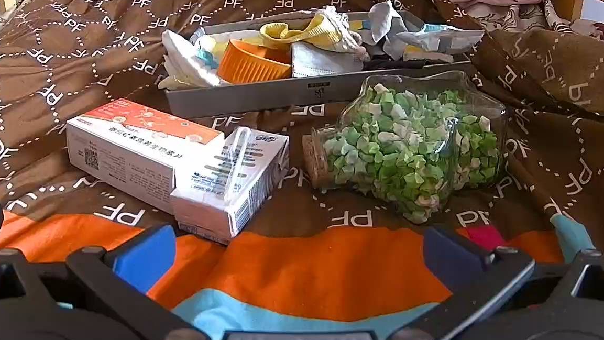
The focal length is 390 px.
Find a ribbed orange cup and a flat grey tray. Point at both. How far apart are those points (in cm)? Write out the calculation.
Ribbed orange cup: pixel (249, 65), depth ≈ 39.1 cm
Flat grey tray: pixel (262, 93), depth ≈ 40.7 cm
Offset in the image plane ≈ 3.0 cm
Depth offset = 40.7 - 39.1 = 1.6 cm
Straight-line distance = √(offset in the image plane² + depth offset²) = √(3.0² + 1.6²) = 3.4 cm
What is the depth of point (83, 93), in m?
0.431
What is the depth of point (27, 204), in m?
0.243
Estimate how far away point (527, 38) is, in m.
0.400
